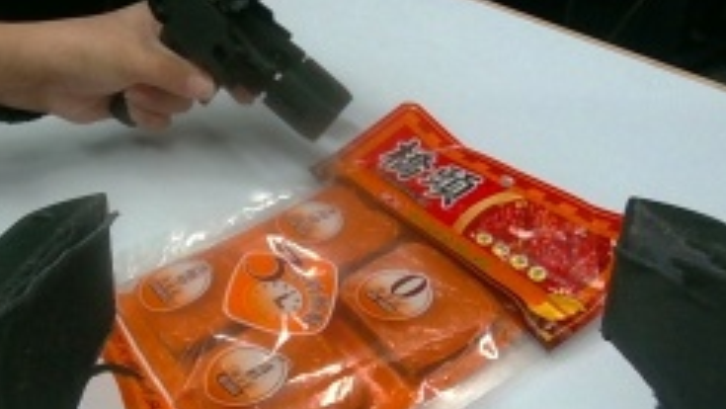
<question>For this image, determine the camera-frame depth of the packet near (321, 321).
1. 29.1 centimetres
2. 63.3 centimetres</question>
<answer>1</answer>
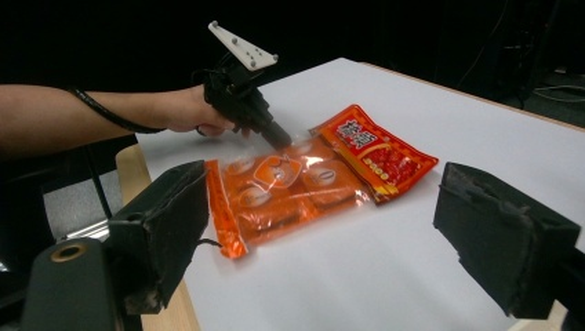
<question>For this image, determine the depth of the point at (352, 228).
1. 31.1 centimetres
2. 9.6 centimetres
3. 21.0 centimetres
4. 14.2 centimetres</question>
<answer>1</answer>
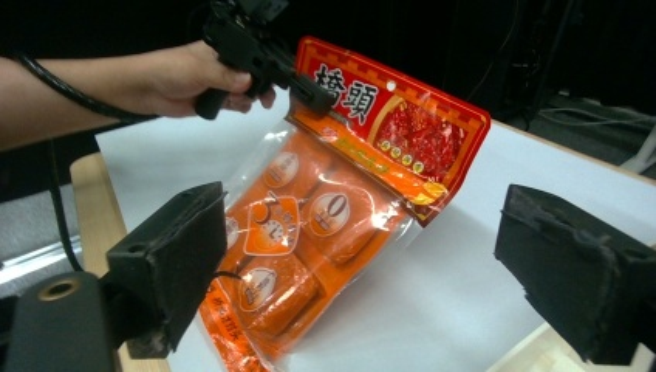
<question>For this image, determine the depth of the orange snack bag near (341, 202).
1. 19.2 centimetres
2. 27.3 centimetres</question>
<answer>2</answer>
